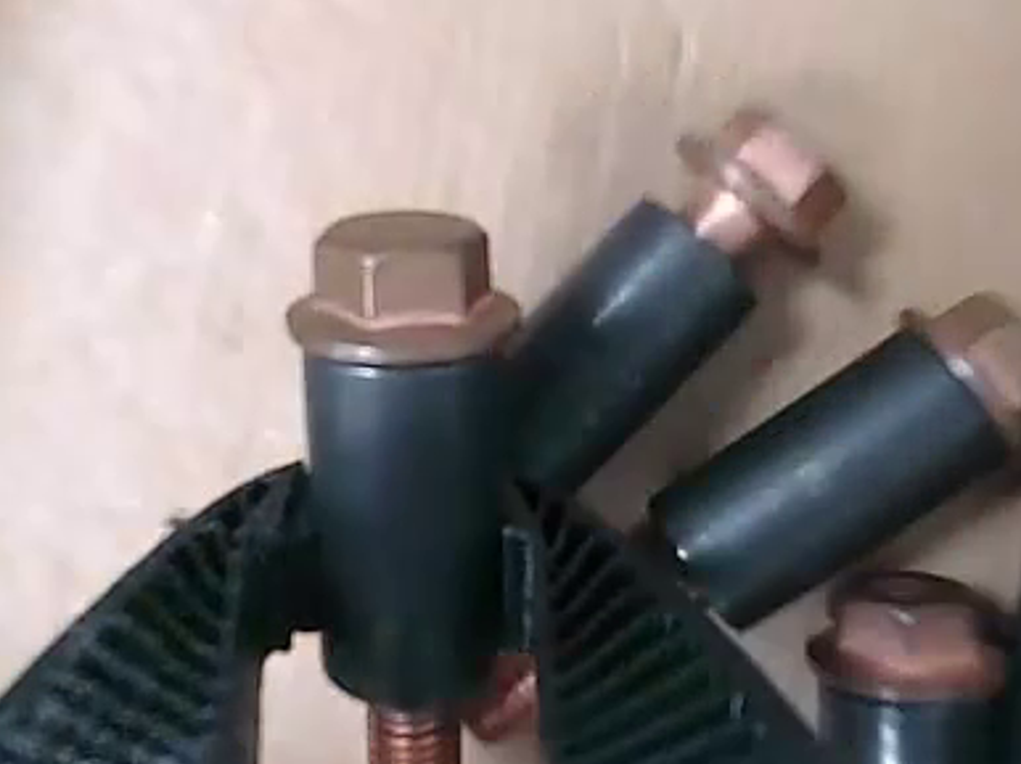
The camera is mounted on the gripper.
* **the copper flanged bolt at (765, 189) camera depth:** 13.2 centimetres
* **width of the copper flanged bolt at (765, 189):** 1.9 centimetres
